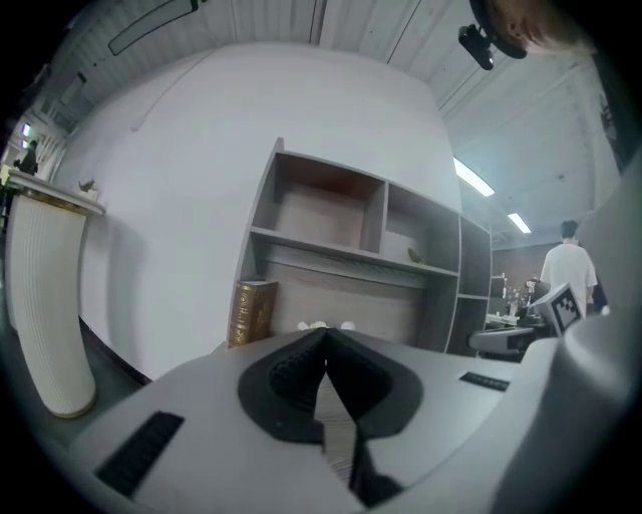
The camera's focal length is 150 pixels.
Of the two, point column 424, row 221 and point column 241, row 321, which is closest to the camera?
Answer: point column 241, row 321
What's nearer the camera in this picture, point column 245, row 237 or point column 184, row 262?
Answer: point column 245, row 237
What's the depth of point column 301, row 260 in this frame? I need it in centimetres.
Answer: 43.8
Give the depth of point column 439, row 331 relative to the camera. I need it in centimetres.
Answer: 40.3
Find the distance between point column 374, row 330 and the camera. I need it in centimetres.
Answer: 46.6
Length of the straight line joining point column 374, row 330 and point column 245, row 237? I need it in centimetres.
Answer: 47.6
